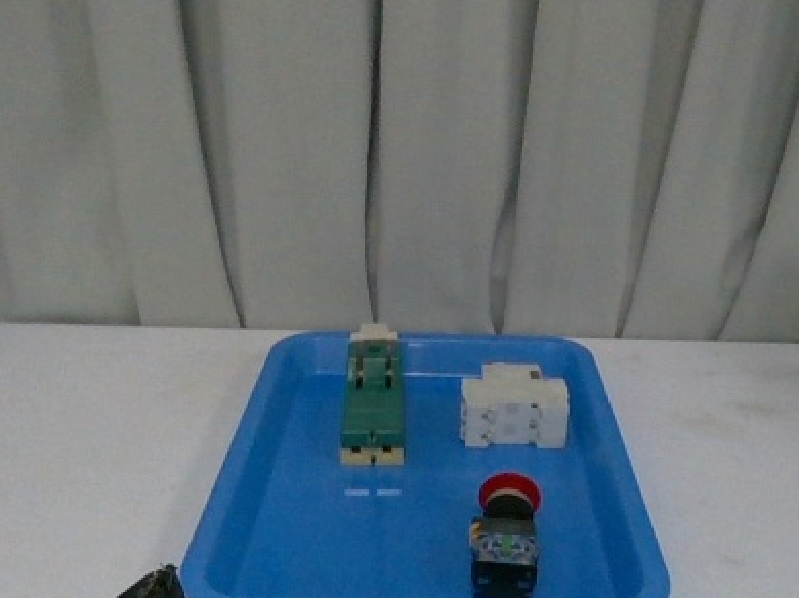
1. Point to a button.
<509, 533>
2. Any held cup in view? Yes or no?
no
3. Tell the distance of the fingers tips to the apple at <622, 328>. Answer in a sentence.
This photo doesn't show any apple.
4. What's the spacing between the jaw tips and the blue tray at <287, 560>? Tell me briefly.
Around 40.9 cm to the blue tray at <287, 560>.
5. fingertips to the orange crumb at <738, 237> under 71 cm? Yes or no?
No orange crumb in view, so I can't say.
